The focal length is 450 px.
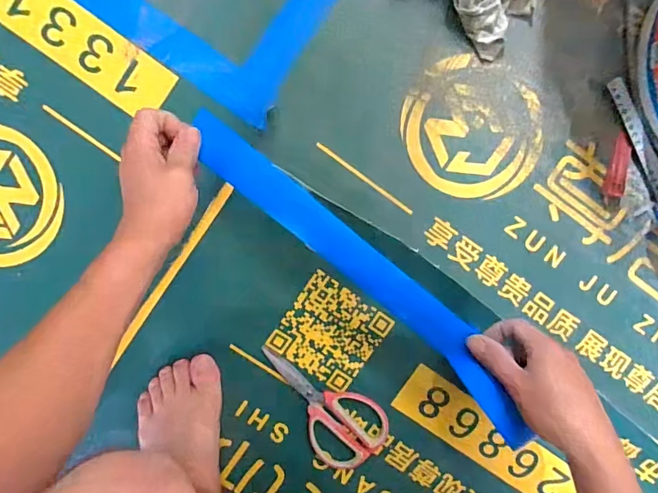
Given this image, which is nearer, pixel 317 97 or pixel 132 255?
pixel 132 255

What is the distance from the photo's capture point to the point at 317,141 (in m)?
0.518

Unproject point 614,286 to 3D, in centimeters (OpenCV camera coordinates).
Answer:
(35.6, 5.0, 54.1)

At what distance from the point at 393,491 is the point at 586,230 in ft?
1.341

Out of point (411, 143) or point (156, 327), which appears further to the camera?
point (156, 327)

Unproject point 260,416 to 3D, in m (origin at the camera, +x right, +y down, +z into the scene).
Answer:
(-0.084, 0.213, 0.560)

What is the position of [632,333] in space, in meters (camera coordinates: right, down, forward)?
(0.388, 0.111, 0.551)

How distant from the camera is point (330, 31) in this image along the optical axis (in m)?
0.512

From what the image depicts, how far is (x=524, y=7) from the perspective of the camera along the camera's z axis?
1.640 feet

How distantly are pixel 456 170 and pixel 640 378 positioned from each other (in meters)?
0.359

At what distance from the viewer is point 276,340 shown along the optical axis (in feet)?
1.796

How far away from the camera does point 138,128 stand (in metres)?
0.412

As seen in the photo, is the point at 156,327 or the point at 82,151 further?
the point at 156,327

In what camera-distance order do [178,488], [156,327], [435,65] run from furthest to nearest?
1. [156,327]
2. [435,65]
3. [178,488]

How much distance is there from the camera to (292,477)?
1.863 feet

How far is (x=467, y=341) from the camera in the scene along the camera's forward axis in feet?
1.420

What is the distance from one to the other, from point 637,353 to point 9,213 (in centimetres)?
78.0

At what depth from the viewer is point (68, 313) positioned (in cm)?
37.1

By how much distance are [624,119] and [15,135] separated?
0.698 m

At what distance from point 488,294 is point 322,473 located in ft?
1.012

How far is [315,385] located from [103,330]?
10.20 inches

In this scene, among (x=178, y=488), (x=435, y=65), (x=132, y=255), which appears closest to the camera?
(x=178, y=488)

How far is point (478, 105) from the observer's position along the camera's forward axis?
51.9 centimetres
